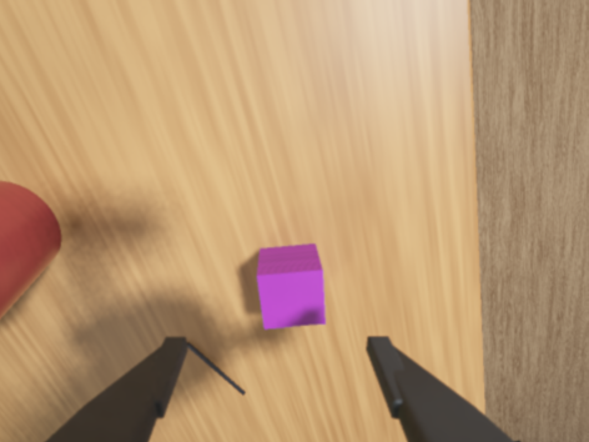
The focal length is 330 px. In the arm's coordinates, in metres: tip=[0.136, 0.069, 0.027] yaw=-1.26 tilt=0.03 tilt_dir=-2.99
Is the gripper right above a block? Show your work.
Block: pixel (291, 286)
Where the gripper would land: (276, 283)
Error right in the image ≈ 0.008 m
Error up in the image ≈ -0.002 m
Image right, in the arm's axes = (cos(yaw), sin(yaw)) = (cos(-1.26), sin(-1.26)) = (0.306, -0.952)
Image up, in the arm's axes = (-sin(yaw), cos(yaw)) = (0.952, 0.306)
Move = error right · image right + error up · image up = 0.008 · (0.306, -0.952) + (-0.002) · (0.952, 0.306) = (0.001, -0.008) m
Target = tip + move = (0.136, 0.069) + (0.001, -0.008) = (0.137, 0.061) m
Length of the move = √(0.001² + (-0.008)²) = 0.008 m
Lined up (within 0.02 m)? 0.008 < 0.02, so yes
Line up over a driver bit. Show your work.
Driver bit: pixel (215, 368)
Where the gripper would land: (276, 283)
Error right in the image ≈ -0.040 m
Error up in the image ≈ -0.081 m
Image right, in the arm's axes = (cos(yaw), sin(yaw)) = (cos(-1.26), sin(-1.26)) = (0.306, -0.952)
Image up, in the arm's axes = (-sin(yaw), cos(yaw)) = (0.952, 0.306)
Move = error right · image right + error up · image up = -0.040 · (0.306, -0.952) + (-0.081) · (0.952, 0.306) = (-0.089, 0.013) m
Target = tip + move = (0.136, 0.069) + (-0.089, 0.013) = (0.047, 0.082) m
Length of the move = √((-0.089)² + 0.013²) = 0.090 m
Lined up before moving (within 0.02 m)? 0.090 ≥ 0.02, so no
